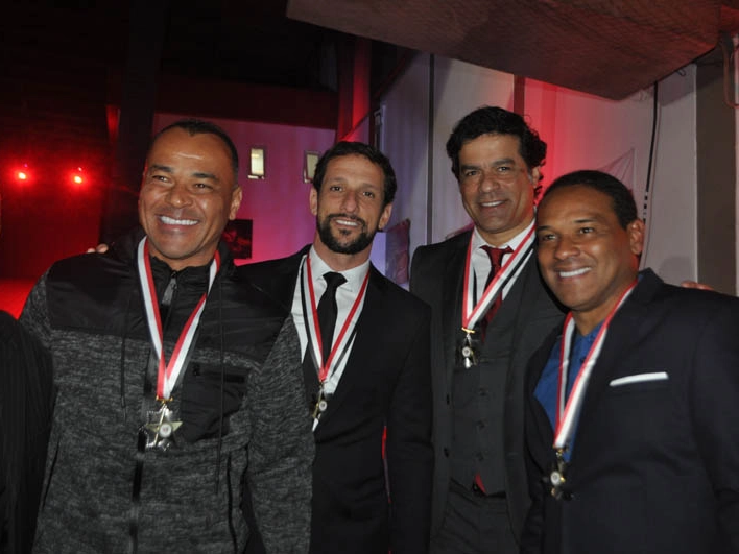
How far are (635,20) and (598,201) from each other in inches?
36.4

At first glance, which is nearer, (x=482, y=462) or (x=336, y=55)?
(x=482, y=462)

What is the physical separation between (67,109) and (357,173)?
14.3 m

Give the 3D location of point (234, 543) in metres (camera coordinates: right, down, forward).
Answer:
(-0.39, 0.77, 1.61)

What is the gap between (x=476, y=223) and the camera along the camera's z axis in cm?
245

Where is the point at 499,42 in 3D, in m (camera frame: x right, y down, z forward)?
(0.59, -1.06, 2.47)

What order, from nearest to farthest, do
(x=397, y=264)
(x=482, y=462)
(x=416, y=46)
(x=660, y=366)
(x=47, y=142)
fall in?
(x=660, y=366), (x=482, y=462), (x=416, y=46), (x=397, y=264), (x=47, y=142)

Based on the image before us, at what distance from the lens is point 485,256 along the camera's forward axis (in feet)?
8.11

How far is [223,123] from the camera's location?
34.6 feet

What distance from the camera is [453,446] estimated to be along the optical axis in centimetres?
221

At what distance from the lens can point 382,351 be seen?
7.15ft

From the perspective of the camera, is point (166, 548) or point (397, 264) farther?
point (397, 264)

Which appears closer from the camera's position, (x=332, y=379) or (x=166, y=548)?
(x=166, y=548)

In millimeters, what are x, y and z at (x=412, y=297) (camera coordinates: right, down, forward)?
(186, 89, 2352)

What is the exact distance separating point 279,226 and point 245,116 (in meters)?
2.13

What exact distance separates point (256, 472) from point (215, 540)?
0.25 metres

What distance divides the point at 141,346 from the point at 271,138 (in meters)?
9.74

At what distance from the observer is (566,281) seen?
169 centimetres

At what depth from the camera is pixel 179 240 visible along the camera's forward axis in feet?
5.79

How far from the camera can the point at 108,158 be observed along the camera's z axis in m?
16.4

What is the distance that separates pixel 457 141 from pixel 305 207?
8.50m

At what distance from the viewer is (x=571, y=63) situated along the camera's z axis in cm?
260

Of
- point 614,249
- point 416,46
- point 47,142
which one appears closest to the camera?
point 614,249
